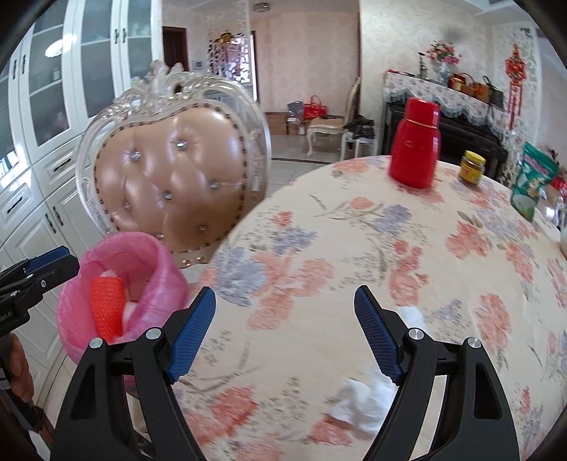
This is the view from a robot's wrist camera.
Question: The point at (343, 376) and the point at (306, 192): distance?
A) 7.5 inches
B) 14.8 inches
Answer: B) 14.8 inches

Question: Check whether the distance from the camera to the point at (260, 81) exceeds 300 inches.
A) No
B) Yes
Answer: A) No

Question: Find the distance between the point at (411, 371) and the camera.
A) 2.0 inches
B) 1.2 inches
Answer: A) 2.0 inches

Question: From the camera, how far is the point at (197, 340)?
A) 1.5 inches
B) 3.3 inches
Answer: B) 3.3 inches

